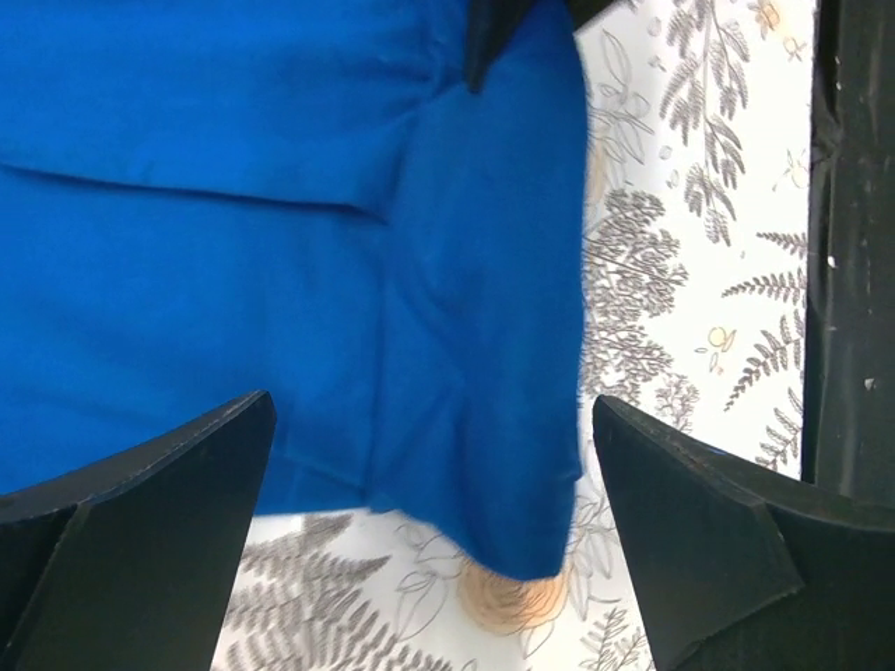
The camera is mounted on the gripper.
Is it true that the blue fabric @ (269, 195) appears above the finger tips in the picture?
Yes.
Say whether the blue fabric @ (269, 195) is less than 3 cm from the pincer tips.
No.
